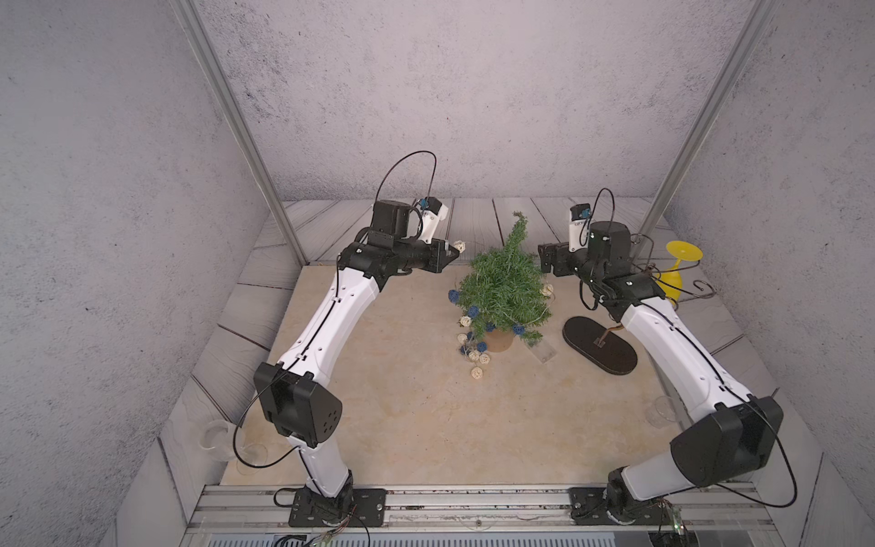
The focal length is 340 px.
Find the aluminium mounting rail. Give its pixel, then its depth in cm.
(414, 513), 74.3 cm
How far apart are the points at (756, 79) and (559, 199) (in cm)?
49.8
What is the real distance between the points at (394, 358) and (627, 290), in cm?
65.9
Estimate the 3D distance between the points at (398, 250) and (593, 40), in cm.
65.4
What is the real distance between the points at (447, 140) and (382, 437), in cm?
79.7
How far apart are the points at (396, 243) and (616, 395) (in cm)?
71.8
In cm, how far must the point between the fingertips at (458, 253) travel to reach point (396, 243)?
17.3
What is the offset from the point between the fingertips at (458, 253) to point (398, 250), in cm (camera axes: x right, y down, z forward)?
-11.6, 0.7, -13.0
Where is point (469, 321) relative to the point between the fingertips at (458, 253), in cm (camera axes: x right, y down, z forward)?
3.2, 16.5, 12.3
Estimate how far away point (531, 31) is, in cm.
76.1
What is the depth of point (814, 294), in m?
0.64
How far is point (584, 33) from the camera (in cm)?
76.1
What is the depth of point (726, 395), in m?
0.43
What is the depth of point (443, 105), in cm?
87.6
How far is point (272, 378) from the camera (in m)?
0.45
